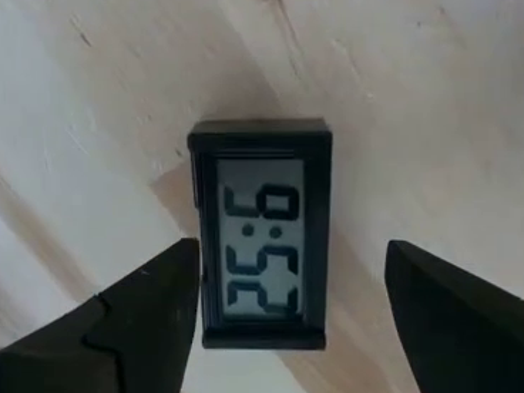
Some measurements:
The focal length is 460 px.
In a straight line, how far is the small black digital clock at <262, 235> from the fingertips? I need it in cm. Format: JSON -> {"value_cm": 1}
